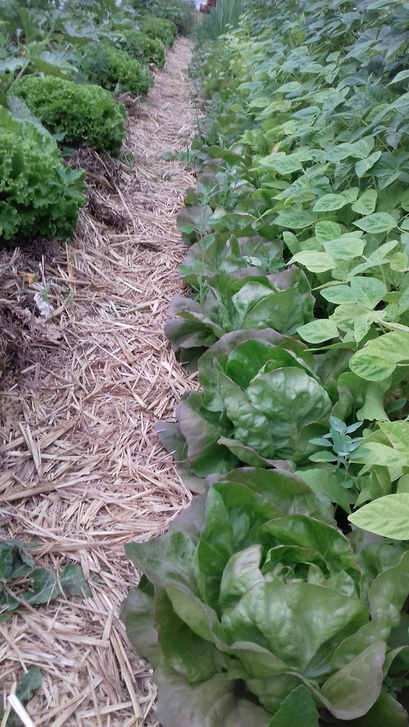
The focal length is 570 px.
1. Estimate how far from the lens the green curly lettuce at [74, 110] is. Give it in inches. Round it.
61 inches from the camera.
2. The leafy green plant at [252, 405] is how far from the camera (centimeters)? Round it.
The camera is 80 centimeters from the leafy green plant at [252, 405].
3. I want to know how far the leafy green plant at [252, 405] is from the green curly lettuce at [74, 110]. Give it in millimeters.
Roughly 1139 millimeters.
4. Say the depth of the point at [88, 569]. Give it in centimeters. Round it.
Roughly 80 centimeters from the viewpoint.
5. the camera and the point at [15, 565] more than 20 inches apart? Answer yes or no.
yes
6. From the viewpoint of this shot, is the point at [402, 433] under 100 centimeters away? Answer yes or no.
yes
